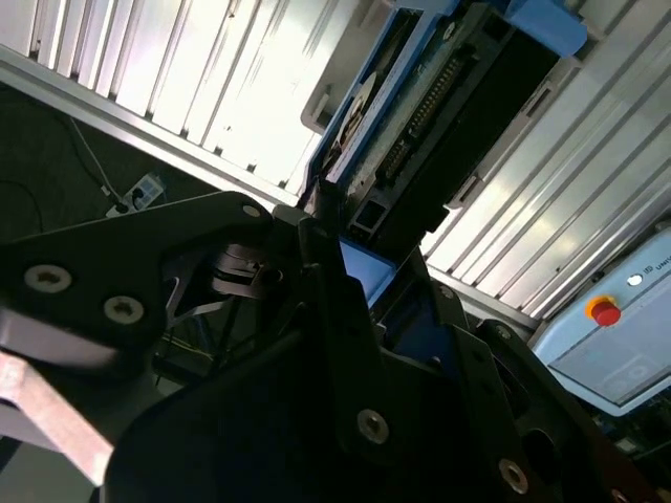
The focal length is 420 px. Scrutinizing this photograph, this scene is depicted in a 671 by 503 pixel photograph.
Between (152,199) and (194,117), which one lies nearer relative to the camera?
(194,117)

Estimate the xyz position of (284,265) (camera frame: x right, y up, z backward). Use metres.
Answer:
(-0.013, -0.005, -0.114)

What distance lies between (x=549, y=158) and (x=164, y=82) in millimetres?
420

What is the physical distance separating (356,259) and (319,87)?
0.33 meters

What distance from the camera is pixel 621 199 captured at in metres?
0.48

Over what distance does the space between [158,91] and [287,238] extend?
386mm

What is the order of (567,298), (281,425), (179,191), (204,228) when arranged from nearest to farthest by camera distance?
(281,425) < (204,228) < (567,298) < (179,191)

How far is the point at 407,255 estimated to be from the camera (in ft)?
0.43

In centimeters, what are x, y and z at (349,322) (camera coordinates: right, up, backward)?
(0.3, -1.5, -8.7)

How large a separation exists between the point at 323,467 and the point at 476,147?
9.0 cm

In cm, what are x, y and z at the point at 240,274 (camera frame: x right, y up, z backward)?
(-2.5, -0.7, -11.0)

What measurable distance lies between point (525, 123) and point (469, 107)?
0.37 m

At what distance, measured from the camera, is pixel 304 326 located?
0.09 m

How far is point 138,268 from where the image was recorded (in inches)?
3.07

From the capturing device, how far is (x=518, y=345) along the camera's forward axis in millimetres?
118

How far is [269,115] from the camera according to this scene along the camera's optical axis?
43.8 cm

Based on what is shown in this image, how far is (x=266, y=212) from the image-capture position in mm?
115

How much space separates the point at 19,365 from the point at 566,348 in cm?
60.4

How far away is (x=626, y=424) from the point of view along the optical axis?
71.31 inches

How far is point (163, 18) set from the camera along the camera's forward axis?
0.39 meters

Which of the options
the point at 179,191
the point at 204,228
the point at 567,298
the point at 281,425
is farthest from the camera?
the point at 179,191

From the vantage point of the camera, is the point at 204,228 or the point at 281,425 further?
the point at 204,228

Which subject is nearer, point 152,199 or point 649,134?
point 649,134
